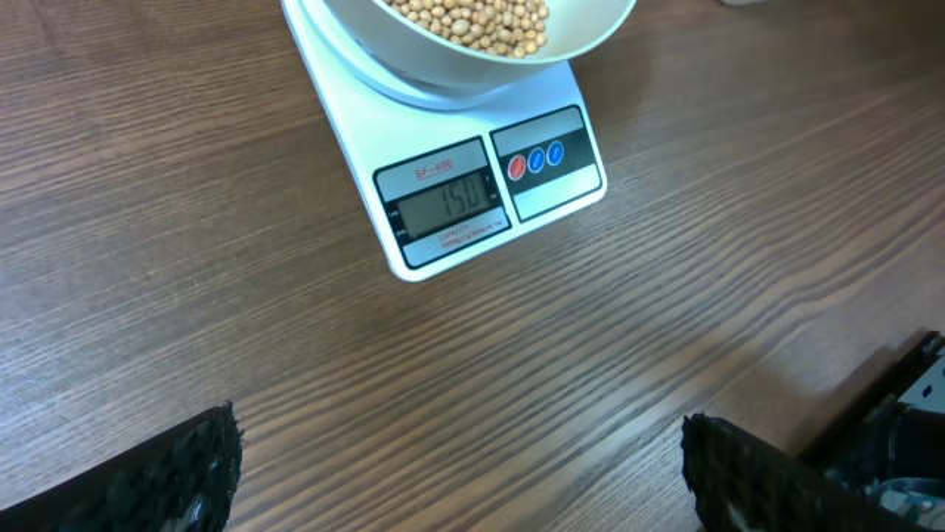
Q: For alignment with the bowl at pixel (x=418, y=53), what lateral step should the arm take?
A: Left by 2.1 cm
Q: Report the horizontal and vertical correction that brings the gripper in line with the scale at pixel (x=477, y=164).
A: Right by 0.3 cm, up by 0.6 cm
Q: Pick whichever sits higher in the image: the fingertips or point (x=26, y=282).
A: Point (x=26, y=282)
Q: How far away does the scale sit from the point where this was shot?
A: 26.8 cm
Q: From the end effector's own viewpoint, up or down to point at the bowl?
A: Up
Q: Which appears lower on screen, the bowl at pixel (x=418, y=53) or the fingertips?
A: The fingertips
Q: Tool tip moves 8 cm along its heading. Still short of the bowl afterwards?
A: Yes
